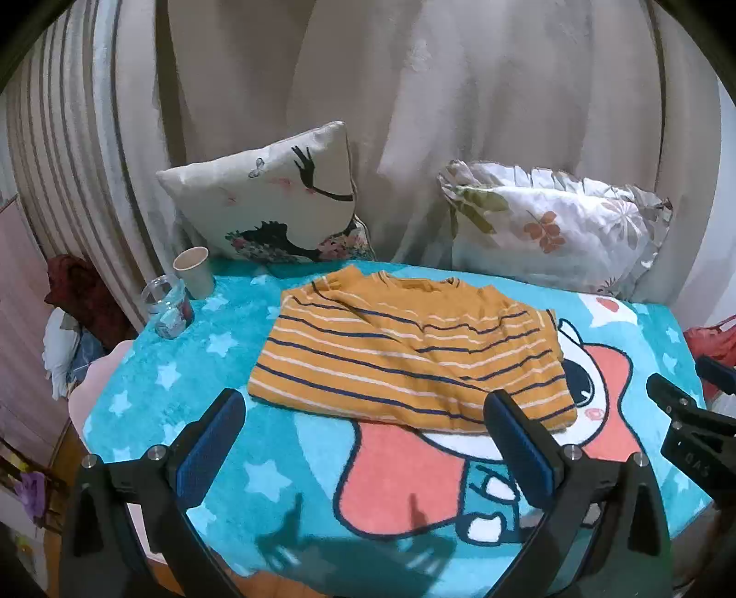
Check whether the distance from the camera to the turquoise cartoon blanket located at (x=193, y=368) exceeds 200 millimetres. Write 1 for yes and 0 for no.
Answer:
1
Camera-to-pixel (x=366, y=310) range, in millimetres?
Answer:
393 millimetres.
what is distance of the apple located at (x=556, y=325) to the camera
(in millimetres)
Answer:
This photo doesn't show any apple.
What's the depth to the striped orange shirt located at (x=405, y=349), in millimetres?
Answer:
326 millimetres.
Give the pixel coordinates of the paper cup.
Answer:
(x=194, y=272)
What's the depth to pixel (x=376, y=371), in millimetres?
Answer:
327 millimetres.
